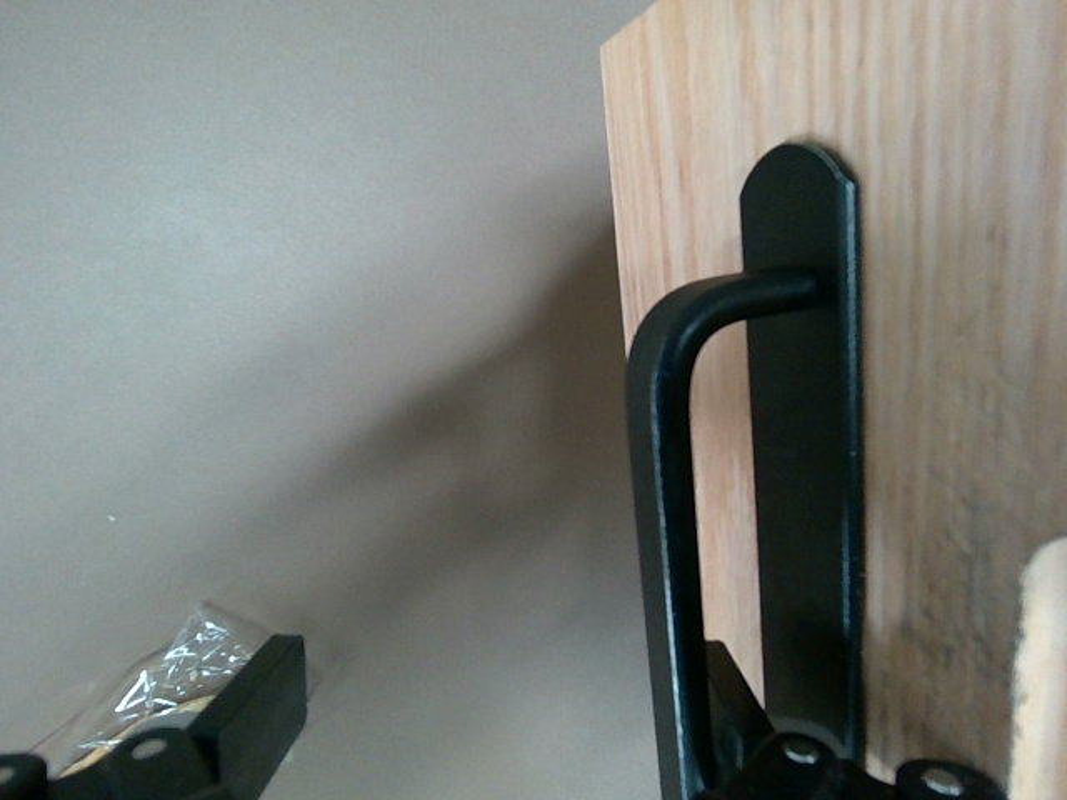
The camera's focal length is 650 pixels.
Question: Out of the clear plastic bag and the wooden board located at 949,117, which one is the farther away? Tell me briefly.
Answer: Probably the clear plastic bag.

